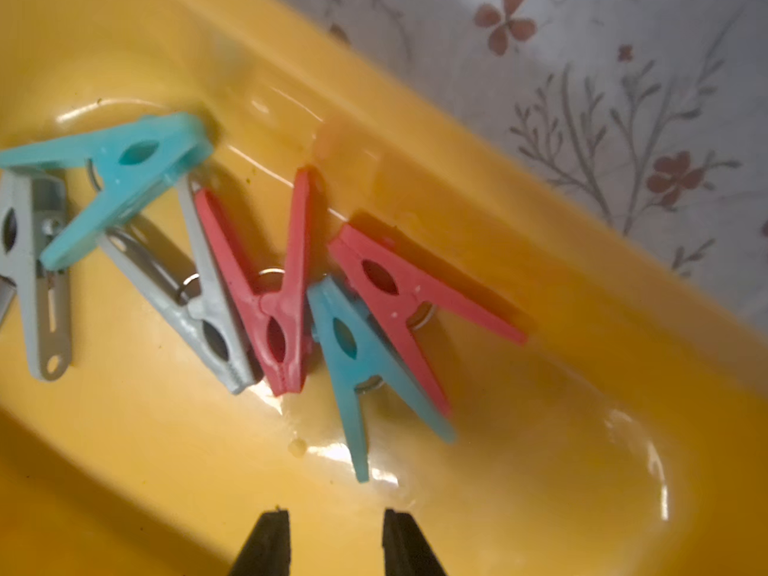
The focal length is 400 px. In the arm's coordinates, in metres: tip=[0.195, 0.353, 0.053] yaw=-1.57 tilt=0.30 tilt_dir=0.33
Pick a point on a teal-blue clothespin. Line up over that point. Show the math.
Teal-blue clothespin: pixel (144, 154)
Spot straight below the gripper: (347, 462)
Offset right in the picture ≈ -0.052 m
Offset up in the picture ≈ 0.085 m
Picture right, in the arm's axes = (cos(yaw), sin(yaw)) = (cos(-1.57), sin(-1.57)) = (0.001, -1.000)
Picture up, in the arm's axes = (-sin(yaw), cos(yaw)) = (1.000, 0.001)
Move = offset right × picture right + offset up × picture up = -0.052 × (0.001, -1.000) + 0.085 × (1.000, 0.001) = (0.085, 0.052) m
Target = tip + move = (0.195, 0.353) + (0.085, 0.052) = (0.280, 0.405) m
Length of the move = √(0.085² + 0.052²) = 0.100 m
Lined up to begin with (within 0.02 m)? 0.100 ≥ 0.02, so no
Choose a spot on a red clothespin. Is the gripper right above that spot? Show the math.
Red clothespin: pixel (353, 248)
Spot straight below the gripper: (347, 462)
Offset right in the picture ≈ 0.002 m
Offset up in the picture ≈ 0.063 m
Picture right, in the arm's axes = (cos(yaw), sin(yaw)) = (cos(-1.57), sin(-1.57)) = (0.001, -1.000)
Picture up, in the arm's axes = (-sin(yaw), cos(yaw)) = (1.000, 0.001)
Move = offset right × picture right + offset up × picture up = 0.002 × (0.001, -1.000) + 0.063 × (1.000, 0.001) = (0.063, -0.002) m
Target = tip + move = (0.195, 0.353) + (0.063, -0.002) = (0.258, 0.351) m
Length of the move = √(0.063² + (-0.002)²) = 0.063 m
Lined up (within 0.02 m)? 0.063 ≥ 0.02, so no
